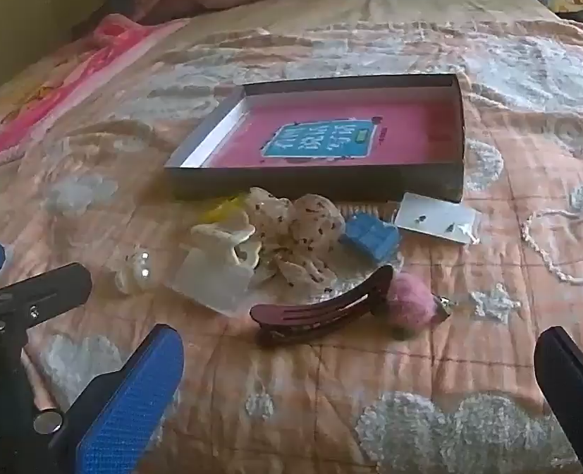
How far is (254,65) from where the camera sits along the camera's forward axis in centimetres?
76.1

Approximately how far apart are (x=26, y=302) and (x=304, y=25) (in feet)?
3.324

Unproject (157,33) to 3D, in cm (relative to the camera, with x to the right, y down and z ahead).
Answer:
(-45.1, -63.5, 123.4)

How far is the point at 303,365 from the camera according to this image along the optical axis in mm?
290

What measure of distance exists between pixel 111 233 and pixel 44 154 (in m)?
0.344

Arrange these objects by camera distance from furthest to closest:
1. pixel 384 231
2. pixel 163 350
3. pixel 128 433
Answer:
1. pixel 384 231
2. pixel 163 350
3. pixel 128 433

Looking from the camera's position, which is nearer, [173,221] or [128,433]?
[128,433]

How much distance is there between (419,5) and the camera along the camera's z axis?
3.299 feet

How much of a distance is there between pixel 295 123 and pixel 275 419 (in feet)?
1.233

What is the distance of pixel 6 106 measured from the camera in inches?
40.89

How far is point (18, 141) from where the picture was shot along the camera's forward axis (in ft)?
2.439

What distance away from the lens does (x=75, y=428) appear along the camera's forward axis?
0.075 m

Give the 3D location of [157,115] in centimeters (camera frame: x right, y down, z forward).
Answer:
(-22.5, -19.4, 66.8)

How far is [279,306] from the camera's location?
0.312m

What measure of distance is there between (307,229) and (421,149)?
0.566 feet

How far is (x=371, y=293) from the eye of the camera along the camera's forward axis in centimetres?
29.3

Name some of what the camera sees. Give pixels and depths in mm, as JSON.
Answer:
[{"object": "pink pom-pom", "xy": [416, 302], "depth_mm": 273}, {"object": "white earring card", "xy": [438, 221], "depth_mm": 343}, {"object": "small blue box", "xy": [371, 235], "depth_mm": 335}]
